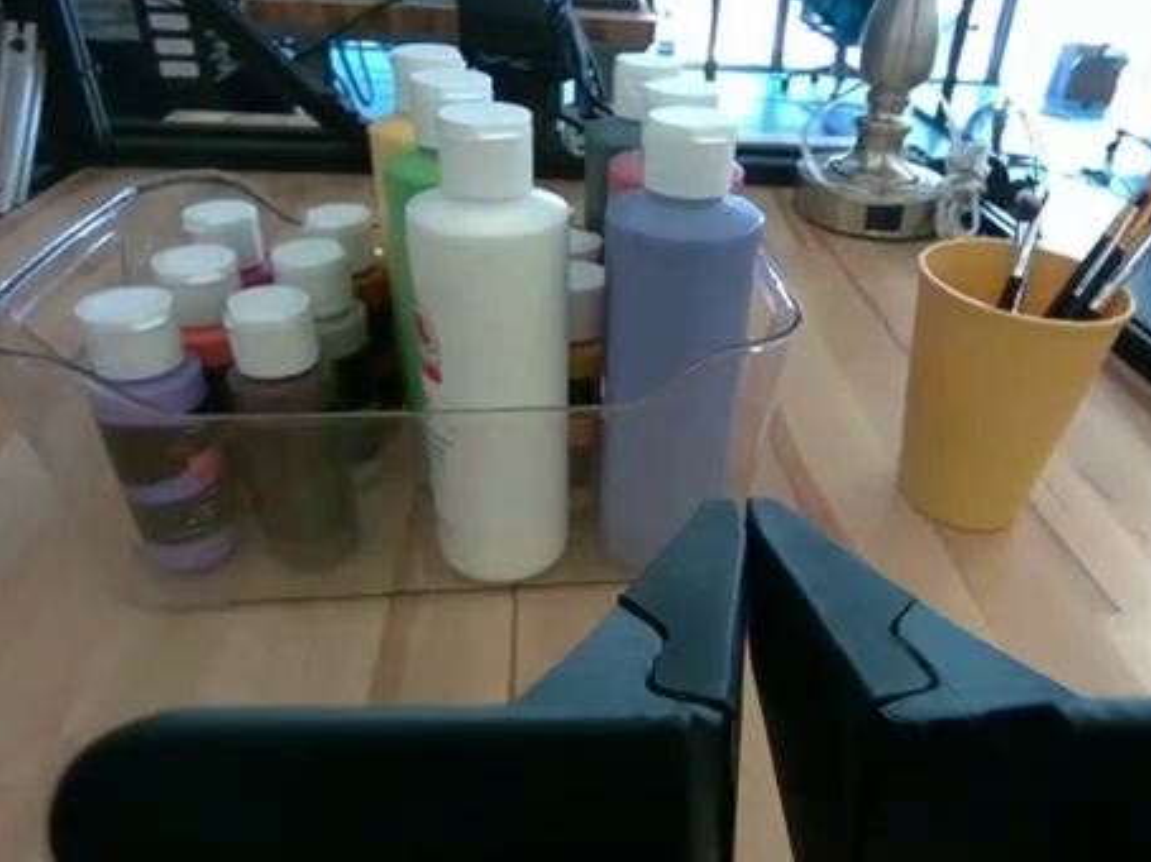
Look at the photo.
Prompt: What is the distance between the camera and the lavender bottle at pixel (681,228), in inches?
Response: 9.5

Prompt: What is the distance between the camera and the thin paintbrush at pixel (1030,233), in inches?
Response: 13.5

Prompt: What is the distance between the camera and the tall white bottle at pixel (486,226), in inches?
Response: 9.0

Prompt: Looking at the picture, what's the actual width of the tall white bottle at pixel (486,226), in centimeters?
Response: 4.4

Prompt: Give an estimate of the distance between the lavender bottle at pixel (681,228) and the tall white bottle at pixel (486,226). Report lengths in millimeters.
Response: 56

